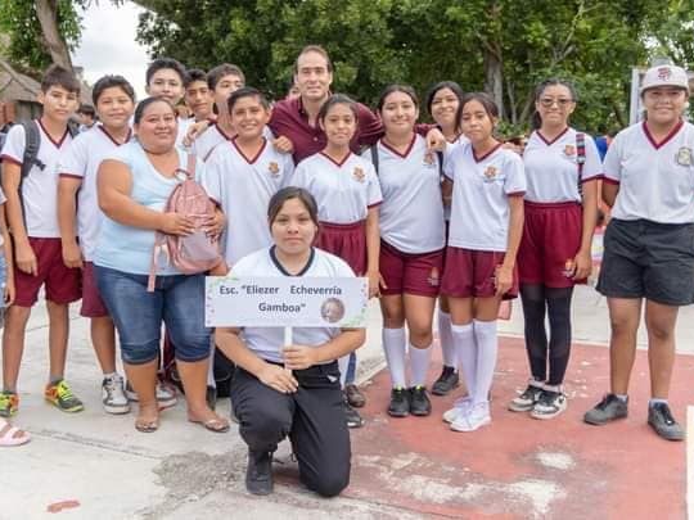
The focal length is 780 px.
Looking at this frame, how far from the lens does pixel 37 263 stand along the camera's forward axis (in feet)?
13.4

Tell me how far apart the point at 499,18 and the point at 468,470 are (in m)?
9.66

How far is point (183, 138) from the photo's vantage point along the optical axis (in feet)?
13.7

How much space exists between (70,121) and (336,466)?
2510mm

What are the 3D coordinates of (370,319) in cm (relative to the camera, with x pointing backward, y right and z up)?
(-673, 20, -51)

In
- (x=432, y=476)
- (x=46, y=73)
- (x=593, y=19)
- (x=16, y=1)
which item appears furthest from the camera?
(x=16, y=1)

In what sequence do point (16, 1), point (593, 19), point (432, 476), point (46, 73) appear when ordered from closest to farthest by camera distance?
point (432, 476)
point (46, 73)
point (593, 19)
point (16, 1)

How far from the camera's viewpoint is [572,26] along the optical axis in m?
11.8

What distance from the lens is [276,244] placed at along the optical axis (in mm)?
3465

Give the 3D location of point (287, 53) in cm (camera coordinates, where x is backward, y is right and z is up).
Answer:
(-1157, -89, 306)

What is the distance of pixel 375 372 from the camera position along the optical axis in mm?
5125

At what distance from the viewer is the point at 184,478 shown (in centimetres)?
342

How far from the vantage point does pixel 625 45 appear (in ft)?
38.9

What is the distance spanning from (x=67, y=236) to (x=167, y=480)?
1.42m

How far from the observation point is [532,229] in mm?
4233

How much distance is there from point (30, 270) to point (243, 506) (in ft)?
5.72

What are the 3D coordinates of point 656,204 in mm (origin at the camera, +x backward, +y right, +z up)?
(-3931, 1514, 271)

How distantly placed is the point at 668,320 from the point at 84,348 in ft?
12.7

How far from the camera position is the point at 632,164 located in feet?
13.1

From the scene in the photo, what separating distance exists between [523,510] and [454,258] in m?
1.37

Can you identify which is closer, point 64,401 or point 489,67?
point 64,401

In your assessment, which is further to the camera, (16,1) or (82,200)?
(16,1)

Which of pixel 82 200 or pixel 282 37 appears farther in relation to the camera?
pixel 282 37
